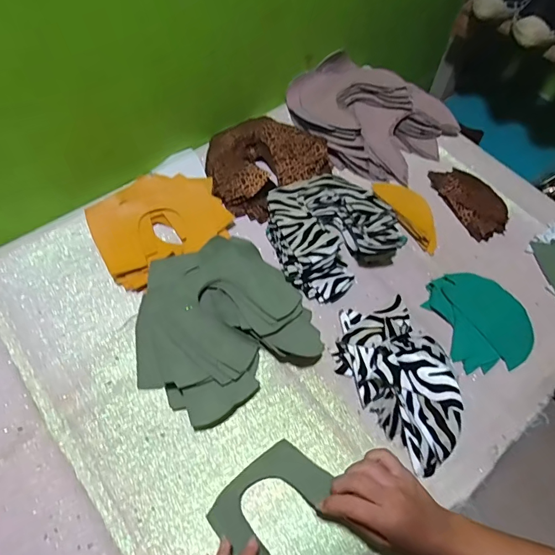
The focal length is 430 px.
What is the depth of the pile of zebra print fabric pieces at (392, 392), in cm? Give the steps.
Edge pixels: (341, 310), (453, 450)
Physical span ≈ 21.6 cm
Apparent span = √((453 − 341)² + (450 − 310)²) = 179 px
Depth = focal length × physical span ÷ apparent span = 430 × 21.6 ÷ 179 = 51.9 cm
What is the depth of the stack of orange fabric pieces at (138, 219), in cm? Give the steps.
Edge pixels: (99, 253), (212, 185)
Physical span ≈ 19.2 cm
Apparent span = √((212 − 99)² + (253 − 185)²) = 132 px
Depth = focal length × physical span ÷ apparent span = 430 × 19.2 ÷ 132 = 62.5 cm
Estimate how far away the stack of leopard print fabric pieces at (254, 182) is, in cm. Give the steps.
Edge pixels: (228, 210), (322, 139)
Physical span ≈ 19.1 cm
Apparent span = √((322 − 228)² + (210 − 139)²) = 118 px
Depth = focal length × physical span ÷ apparent span = 430 × 19.1 ÷ 118 = 69.6 cm
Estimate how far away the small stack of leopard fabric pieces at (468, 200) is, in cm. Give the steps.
Edge pixels: (431, 171), (487, 241)
Physical span ≈ 14.3 cm
Apparent span = √((487 − 431)² + (241 − 171)²) = 90 px
Depth = focal length × physical span ÷ apparent span = 430 × 14.3 ÷ 90 = 68.3 cm
